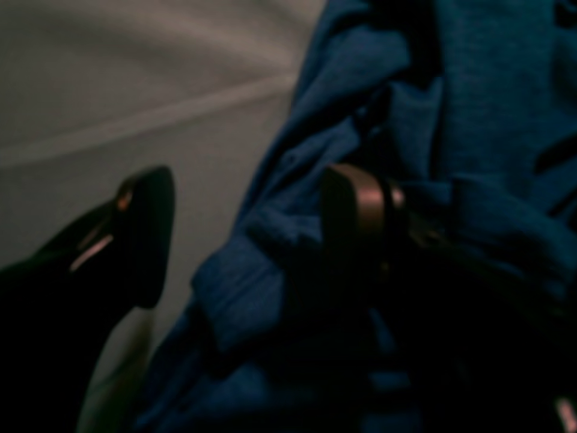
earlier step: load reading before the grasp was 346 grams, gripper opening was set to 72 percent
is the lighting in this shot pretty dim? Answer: yes, it's quite dark
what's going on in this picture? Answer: a dim close-up of crumpled dark blue fabric lying on a greyish surface, with the dark fingers of a gripper in front of it.
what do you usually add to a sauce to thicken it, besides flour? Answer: cornstarch
Distance of the spot at (570, 34) relative to the point at (469, 89)? Answer: approx. 7.3 cm
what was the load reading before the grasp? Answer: 346 grams
